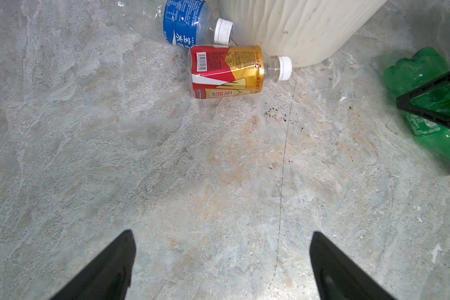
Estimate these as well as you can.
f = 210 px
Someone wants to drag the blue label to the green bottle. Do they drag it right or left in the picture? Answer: right
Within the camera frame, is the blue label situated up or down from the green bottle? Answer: up
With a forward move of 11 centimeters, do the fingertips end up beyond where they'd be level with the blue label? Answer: no
